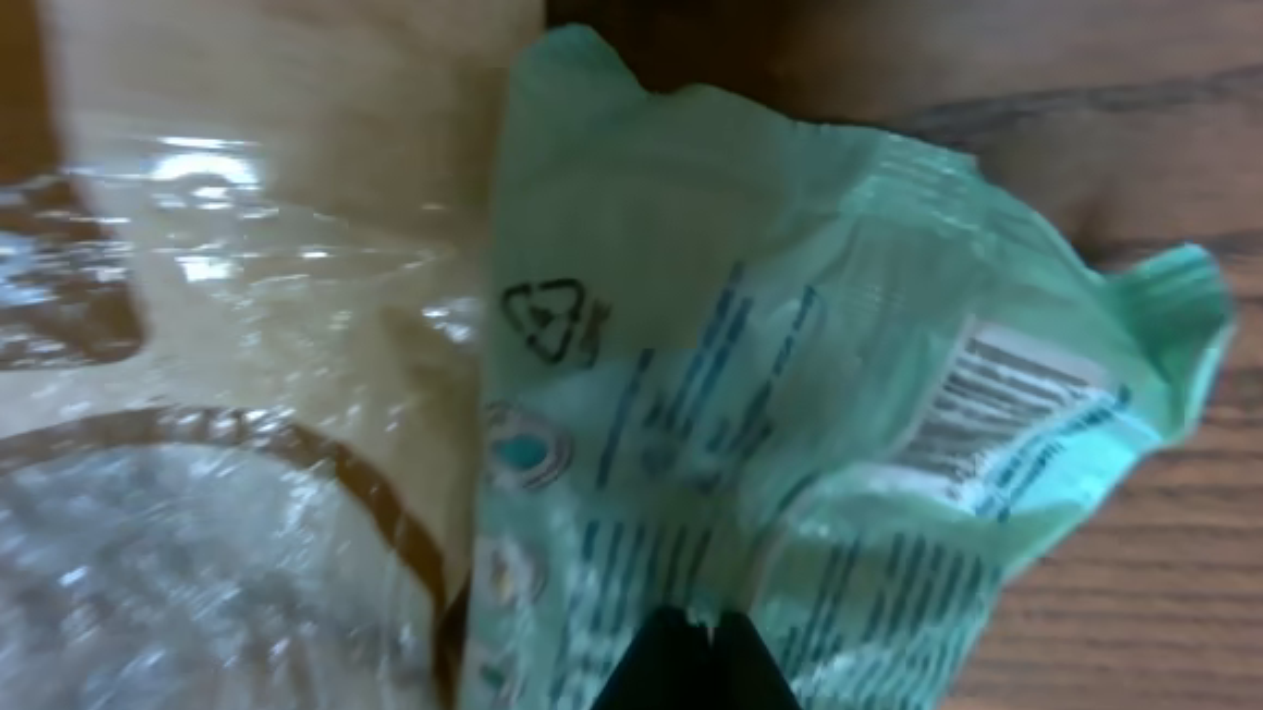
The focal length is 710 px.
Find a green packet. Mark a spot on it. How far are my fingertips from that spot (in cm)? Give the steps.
Where the fingertips would meet: at (692, 644), depth ≈ 9.5 cm
Green packet: at (830, 388), depth ≈ 7.5 cm
Ahead = object depth - fingertip depth = 7.5 - 9.5 = -2.0 cm
Right of the fingertips ≈ 1.5 cm
Down from the fingertips ≈ -3.4 cm
Straight-line distance = √(ahead² + right² + down²) = √((-2.0)² + 1.5² + (-3.4)²) = 4.2 cm
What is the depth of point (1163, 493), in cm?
10.7
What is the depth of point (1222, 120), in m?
0.078
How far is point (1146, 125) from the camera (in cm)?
7.9
